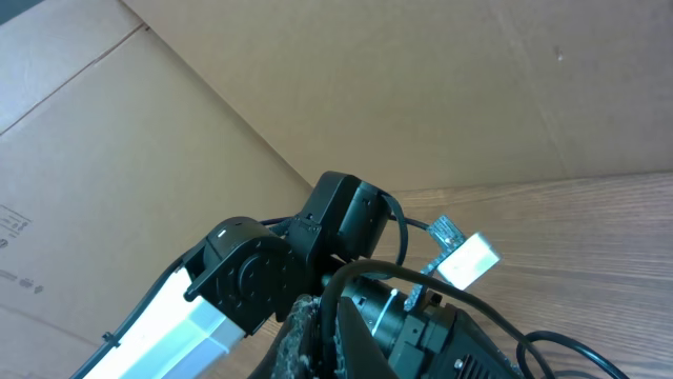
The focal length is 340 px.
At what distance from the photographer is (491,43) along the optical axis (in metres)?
0.431

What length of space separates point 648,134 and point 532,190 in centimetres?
17.8

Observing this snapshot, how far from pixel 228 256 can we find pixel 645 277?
0.479 m

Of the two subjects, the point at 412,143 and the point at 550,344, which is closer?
the point at 550,344

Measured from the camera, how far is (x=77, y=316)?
0.722 meters

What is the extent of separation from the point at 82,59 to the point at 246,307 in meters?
0.836

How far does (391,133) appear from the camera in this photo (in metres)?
0.666

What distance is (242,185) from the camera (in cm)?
98.5

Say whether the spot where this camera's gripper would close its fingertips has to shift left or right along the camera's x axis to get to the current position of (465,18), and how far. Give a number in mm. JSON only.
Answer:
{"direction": "right", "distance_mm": 164}

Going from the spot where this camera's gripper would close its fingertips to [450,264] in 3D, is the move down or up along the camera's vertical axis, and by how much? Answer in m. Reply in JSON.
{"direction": "down", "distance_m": 0.021}

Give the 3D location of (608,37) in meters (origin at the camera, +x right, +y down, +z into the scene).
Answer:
(0.297, -0.162, 0.365)

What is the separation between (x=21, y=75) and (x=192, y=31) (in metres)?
0.368

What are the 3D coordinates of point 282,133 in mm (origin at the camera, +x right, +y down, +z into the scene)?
(-130, -138, 868)

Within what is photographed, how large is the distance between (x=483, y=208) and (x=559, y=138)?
0.181 m

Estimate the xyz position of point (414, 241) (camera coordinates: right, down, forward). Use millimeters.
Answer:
(165, 109, 692)

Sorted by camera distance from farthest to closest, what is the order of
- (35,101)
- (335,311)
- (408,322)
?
(35,101), (408,322), (335,311)

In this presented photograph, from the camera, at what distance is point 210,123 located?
938 millimetres

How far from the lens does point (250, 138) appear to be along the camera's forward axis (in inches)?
39.62

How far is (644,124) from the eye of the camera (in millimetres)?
422

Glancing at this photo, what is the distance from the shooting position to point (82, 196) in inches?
29.41

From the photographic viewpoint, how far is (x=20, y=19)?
2.346 feet

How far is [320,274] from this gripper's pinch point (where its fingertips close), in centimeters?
17.5

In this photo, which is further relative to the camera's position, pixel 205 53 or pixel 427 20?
pixel 205 53

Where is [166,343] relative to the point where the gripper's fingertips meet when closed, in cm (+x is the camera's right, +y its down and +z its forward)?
(-10.5, 6.4, 11.9)

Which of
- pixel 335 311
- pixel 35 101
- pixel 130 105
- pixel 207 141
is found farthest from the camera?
pixel 207 141

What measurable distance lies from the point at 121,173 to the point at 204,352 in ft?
2.368

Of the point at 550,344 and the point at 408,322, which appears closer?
the point at 408,322
